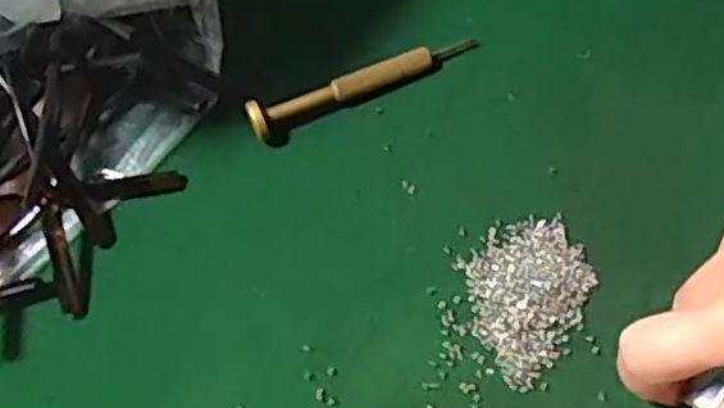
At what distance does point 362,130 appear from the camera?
31.9cm

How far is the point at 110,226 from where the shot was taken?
0.313 m

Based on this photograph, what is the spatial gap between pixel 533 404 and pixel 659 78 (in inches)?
5.49

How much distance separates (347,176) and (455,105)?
0.051 metres

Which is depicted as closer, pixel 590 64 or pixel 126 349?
pixel 126 349

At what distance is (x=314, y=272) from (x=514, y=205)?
7.7 centimetres

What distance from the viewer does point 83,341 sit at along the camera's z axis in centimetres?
29.6

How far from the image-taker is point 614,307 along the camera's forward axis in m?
0.281

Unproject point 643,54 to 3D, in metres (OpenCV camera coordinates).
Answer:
(0.113, -0.060, 0.325)

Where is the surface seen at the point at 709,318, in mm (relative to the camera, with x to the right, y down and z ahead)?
(96, 32, 221)

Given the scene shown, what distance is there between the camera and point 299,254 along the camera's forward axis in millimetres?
304

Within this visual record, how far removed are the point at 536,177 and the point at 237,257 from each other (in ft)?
0.374

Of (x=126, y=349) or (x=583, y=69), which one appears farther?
(x=583, y=69)

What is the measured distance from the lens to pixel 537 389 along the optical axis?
0.273m

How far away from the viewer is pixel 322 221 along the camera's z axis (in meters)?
0.308

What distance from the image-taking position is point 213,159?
32.0 cm

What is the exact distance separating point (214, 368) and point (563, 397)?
0.391 ft

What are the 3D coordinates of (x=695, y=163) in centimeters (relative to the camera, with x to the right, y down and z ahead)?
(12.6, -1.5, 30.4)

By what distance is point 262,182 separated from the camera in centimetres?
31.5

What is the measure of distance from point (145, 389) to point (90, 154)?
0.096 m

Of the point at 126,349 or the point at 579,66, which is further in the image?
the point at 579,66
